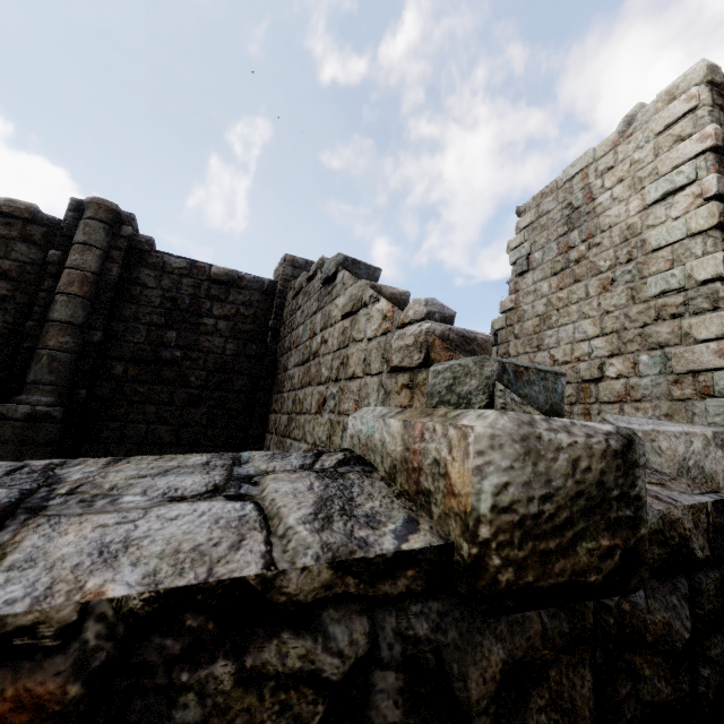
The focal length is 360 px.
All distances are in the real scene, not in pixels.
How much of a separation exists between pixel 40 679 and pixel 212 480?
0.48 meters

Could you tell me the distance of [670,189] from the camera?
587cm

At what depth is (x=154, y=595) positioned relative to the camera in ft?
1.91

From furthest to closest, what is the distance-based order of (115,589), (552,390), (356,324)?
(356,324)
(552,390)
(115,589)

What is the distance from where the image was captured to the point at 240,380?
380 inches

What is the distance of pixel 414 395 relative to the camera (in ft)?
11.1

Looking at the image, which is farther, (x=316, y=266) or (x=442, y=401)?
(x=316, y=266)

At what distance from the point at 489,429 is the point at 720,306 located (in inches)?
251

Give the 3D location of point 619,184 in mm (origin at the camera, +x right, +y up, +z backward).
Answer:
(4882, 3358, -6867)

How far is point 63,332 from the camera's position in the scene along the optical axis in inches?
303

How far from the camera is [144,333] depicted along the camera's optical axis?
349 inches

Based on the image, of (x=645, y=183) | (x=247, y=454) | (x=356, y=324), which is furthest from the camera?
(x=645, y=183)

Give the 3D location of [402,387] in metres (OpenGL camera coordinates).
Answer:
(0.40, -0.25, -3.62)

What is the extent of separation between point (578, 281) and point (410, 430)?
7.92m

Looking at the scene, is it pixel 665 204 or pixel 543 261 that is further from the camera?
pixel 543 261

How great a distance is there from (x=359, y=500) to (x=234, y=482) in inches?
13.3

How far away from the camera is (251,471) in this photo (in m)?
1.07

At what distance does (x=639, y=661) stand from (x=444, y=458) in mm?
871

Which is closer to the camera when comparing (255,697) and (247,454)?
(255,697)

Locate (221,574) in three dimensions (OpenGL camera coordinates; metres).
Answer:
(-0.25, -0.37, -0.64)

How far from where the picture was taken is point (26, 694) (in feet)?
1.67

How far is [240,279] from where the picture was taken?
999cm

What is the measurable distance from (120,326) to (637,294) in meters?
10.8
